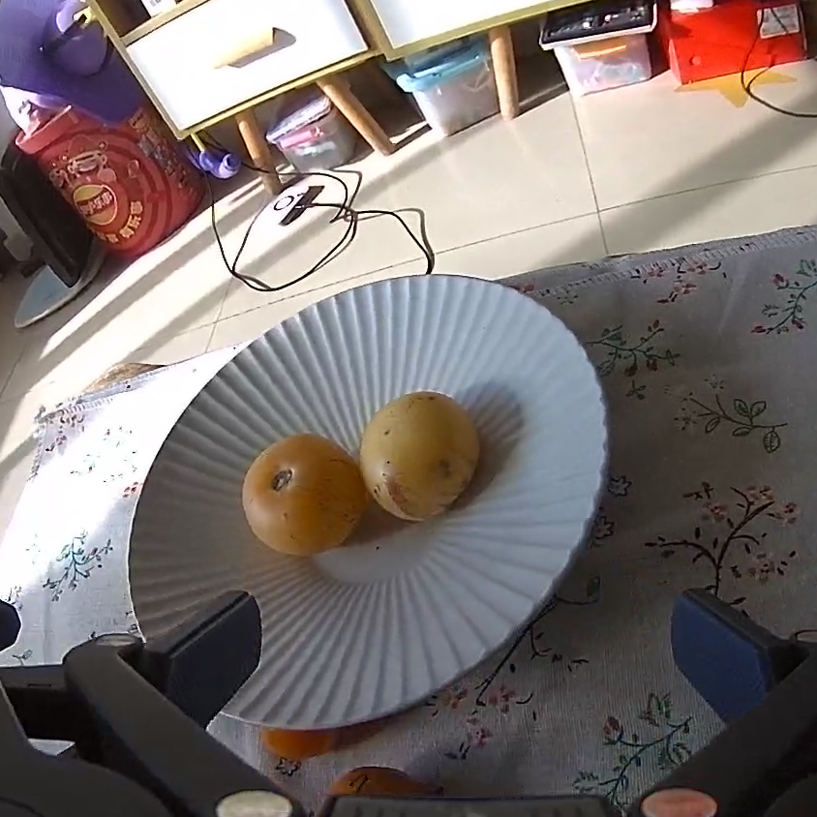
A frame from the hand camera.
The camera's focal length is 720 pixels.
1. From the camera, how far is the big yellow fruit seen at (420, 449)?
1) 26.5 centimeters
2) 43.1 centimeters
1) 26.5 centimeters
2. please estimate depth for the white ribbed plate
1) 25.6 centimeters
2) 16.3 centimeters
1) 25.6 centimeters
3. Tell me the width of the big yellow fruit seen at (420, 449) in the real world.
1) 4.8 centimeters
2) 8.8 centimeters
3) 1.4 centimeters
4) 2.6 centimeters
1) 4.8 centimeters
